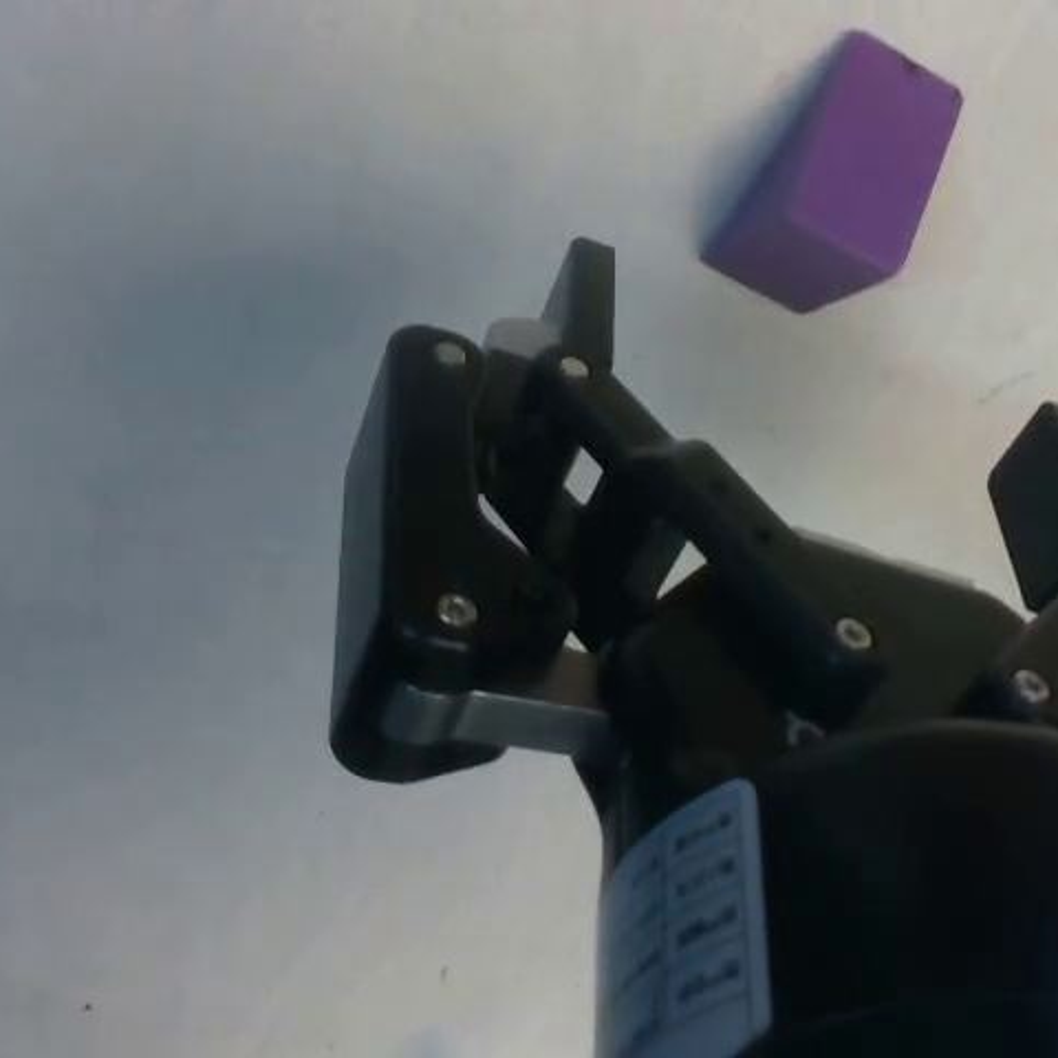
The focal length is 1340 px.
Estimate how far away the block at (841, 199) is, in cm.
27.7
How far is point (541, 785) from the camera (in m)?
0.41
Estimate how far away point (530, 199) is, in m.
0.29
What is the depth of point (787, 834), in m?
0.12
